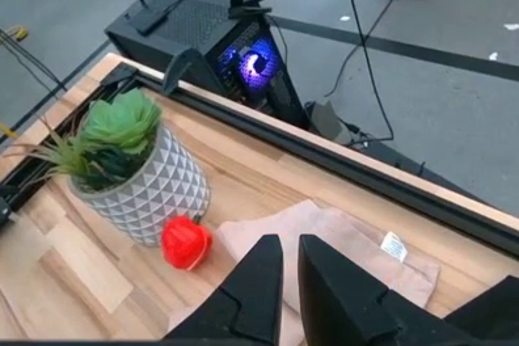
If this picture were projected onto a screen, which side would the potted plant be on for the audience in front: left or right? left
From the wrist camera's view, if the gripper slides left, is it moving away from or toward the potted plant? toward
